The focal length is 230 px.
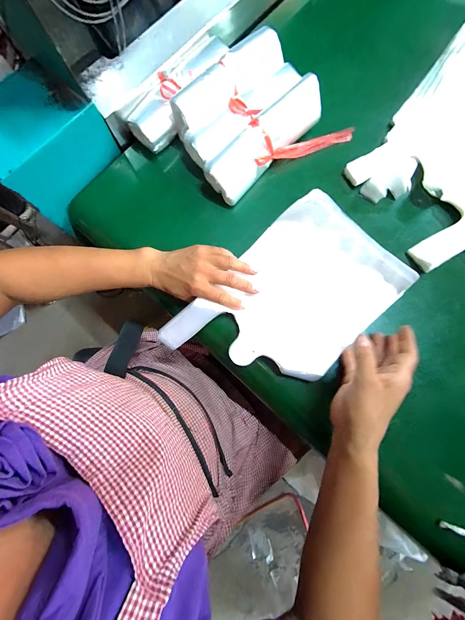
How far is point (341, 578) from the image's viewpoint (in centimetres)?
22.4

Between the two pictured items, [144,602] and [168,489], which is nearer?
[144,602]

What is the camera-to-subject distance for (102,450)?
0.684ft

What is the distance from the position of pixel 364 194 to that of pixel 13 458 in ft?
1.67

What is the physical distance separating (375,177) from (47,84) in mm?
495

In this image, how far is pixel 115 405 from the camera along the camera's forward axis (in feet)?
0.75

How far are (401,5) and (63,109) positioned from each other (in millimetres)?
630

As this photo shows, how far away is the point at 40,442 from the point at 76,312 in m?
1.04

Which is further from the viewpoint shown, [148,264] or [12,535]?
[148,264]

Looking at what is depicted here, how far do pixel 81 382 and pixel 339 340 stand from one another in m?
0.32

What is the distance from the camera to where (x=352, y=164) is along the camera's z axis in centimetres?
37.0

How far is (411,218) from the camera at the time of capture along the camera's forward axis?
1.209ft

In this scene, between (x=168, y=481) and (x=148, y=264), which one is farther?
(x=148, y=264)

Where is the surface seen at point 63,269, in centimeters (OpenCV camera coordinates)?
(-21.2, -5.0, 29.4)

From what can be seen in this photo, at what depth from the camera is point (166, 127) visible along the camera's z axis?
0.38 meters

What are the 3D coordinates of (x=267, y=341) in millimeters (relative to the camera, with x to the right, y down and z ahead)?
(49, 45, 335)

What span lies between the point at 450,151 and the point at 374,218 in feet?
0.49

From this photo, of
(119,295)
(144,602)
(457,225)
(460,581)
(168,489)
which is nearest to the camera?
(144,602)

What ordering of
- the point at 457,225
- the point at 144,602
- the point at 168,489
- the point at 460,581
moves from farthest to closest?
the point at 457,225 → the point at 460,581 → the point at 168,489 → the point at 144,602

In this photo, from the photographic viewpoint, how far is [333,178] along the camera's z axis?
388 millimetres

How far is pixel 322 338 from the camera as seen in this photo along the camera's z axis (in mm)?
339

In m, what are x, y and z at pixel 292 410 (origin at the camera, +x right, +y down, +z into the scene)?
(0.091, 0.154, 0.358)

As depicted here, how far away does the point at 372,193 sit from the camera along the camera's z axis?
370 millimetres
